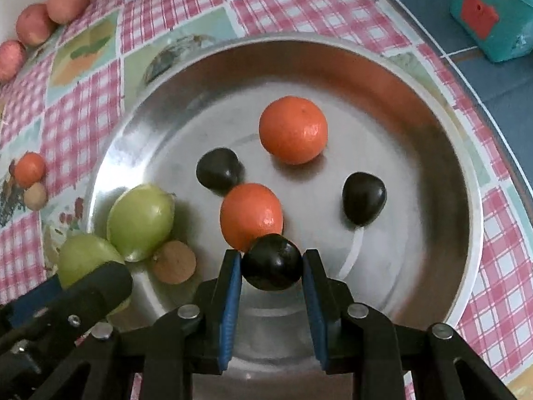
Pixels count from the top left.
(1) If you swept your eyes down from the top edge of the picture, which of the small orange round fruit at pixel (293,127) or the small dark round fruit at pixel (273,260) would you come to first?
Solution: the small orange round fruit
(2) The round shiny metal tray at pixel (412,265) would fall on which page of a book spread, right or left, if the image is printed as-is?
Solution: right
